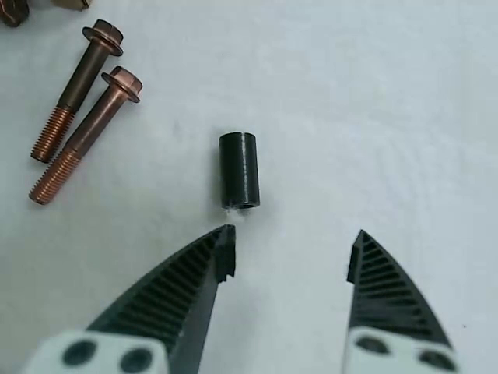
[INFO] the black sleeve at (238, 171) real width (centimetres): 1.7
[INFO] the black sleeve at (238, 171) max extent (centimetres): 3.5
